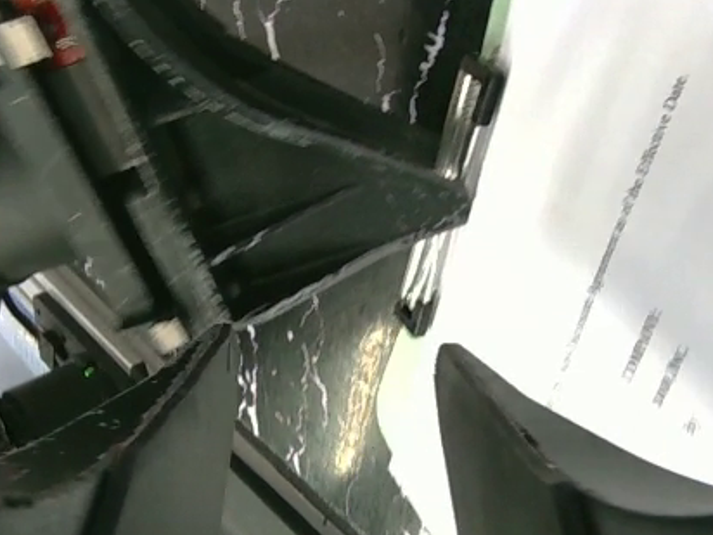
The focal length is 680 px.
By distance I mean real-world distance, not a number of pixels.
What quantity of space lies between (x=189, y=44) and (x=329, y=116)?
5.5 centimetres

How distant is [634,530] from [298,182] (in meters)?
0.145

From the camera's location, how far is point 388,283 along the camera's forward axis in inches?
10.45

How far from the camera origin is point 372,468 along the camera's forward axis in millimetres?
312

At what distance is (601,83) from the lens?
0.603 feet

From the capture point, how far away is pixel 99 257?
0.166 metres

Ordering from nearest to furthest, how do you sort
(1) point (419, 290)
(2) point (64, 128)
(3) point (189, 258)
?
(2) point (64, 128) → (3) point (189, 258) → (1) point (419, 290)

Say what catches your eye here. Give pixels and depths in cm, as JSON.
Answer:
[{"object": "files", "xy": [712, 104], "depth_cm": 16.8}]

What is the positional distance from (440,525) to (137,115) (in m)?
0.218

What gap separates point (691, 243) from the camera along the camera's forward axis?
0.594 ft

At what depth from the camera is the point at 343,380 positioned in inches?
12.06

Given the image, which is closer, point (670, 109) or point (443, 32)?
point (670, 109)

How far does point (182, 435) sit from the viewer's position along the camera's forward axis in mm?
96

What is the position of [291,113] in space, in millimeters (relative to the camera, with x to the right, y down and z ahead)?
(-17, -40, 175)

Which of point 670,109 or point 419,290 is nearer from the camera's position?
point 670,109

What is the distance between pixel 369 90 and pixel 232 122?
0.085 meters

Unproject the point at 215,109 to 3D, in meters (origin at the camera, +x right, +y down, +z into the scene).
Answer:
(-0.033, -0.037, 0.158)

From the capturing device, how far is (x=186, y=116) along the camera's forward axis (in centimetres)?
16.6
